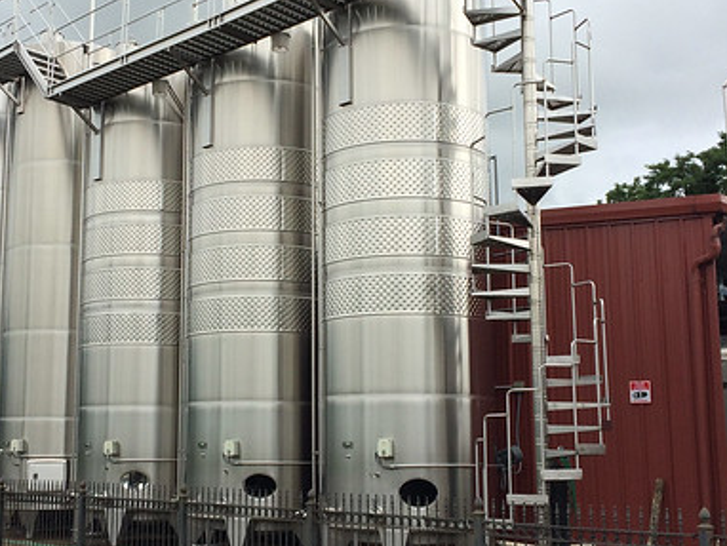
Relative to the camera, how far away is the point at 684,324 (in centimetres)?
1722

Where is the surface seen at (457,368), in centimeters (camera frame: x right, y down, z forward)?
(155, 158, 1650)

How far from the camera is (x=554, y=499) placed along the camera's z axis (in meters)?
15.0

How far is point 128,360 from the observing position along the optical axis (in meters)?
21.1

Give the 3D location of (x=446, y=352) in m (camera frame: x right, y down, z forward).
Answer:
(1.36, 1.32, 16.49)

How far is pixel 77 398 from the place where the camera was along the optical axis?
21.8 meters

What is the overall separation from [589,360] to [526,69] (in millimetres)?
5365

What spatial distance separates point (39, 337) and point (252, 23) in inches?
398

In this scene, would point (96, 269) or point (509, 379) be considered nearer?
point (509, 379)

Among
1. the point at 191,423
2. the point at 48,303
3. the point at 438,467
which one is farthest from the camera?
the point at 48,303

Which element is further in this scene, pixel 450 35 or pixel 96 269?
pixel 96 269

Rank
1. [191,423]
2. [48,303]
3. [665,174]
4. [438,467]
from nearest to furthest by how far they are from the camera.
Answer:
1. [438,467]
2. [191,423]
3. [48,303]
4. [665,174]

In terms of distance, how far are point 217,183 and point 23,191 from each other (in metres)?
7.87

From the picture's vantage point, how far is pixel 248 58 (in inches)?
789

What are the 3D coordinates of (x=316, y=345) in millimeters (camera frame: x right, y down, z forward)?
(-875, 1350, 18442)

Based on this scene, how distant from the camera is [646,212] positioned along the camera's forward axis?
1775 centimetres

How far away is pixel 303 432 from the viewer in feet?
61.4

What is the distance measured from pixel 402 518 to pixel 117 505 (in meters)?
6.67

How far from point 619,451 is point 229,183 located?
29.0ft

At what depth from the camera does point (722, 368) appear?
18.3m

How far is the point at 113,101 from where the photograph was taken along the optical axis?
2253 centimetres

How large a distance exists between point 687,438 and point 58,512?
12.1 m

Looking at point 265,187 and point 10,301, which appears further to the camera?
point 10,301
